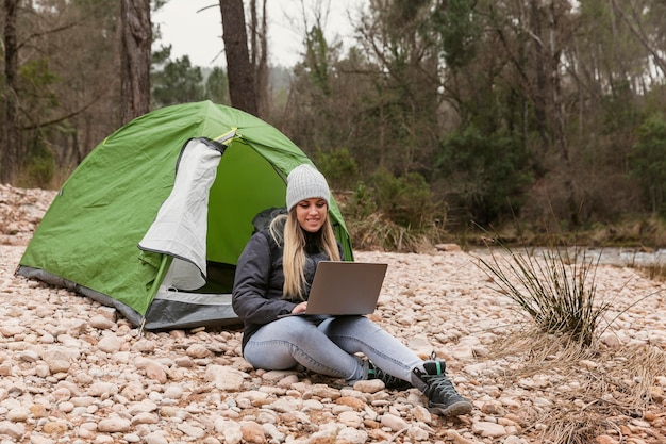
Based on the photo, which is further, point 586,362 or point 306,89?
point 306,89

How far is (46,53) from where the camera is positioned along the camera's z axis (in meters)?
13.7

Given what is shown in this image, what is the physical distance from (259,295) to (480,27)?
51.6 ft

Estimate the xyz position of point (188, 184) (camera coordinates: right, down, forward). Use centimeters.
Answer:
(-90, -23, 405)

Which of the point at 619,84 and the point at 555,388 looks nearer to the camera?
the point at 555,388

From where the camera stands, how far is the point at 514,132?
17625 mm

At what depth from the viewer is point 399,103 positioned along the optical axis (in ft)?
60.4

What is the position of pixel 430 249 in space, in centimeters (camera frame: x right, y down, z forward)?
(134, 38, 887)

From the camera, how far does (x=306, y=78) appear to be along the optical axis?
20.1 m

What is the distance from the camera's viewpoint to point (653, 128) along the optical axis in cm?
1650

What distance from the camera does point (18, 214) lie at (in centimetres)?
864

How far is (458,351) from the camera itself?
3.76 meters

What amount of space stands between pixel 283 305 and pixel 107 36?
69.6ft

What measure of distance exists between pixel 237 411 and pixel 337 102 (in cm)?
1647

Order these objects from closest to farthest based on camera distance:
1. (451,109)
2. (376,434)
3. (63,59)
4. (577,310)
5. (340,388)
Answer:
1. (376,434)
2. (340,388)
3. (577,310)
4. (63,59)
5. (451,109)

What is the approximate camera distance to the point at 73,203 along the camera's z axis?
4.73 metres

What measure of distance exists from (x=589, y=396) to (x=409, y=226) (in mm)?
6174

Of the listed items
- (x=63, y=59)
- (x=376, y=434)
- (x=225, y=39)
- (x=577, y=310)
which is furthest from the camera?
(x=63, y=59)

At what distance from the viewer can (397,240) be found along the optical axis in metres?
8.84

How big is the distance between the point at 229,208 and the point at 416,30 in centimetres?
1461

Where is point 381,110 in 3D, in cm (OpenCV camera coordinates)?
(134, -309, 1789)

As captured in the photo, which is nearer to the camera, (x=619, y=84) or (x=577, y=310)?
(x=577, y=310)

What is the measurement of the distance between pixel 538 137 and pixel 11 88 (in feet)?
44.3
